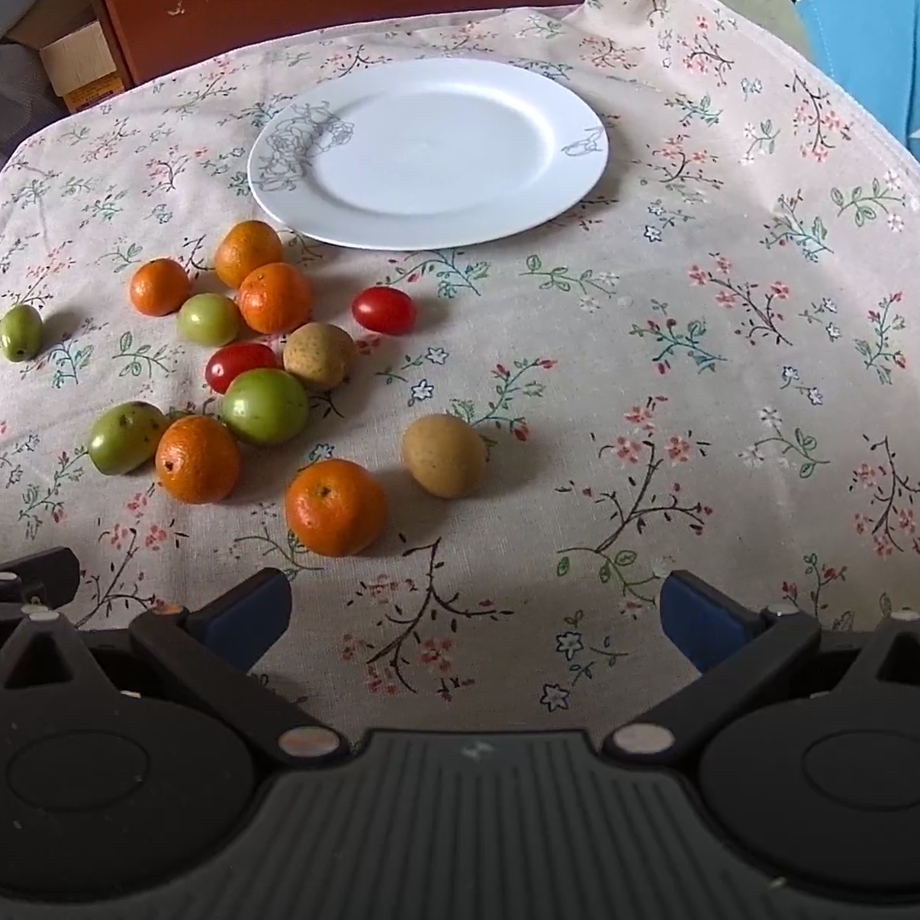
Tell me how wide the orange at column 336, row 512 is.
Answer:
0.033 m
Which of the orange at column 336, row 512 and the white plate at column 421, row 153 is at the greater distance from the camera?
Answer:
the white plate
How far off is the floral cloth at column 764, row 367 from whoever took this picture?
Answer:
0.231 m
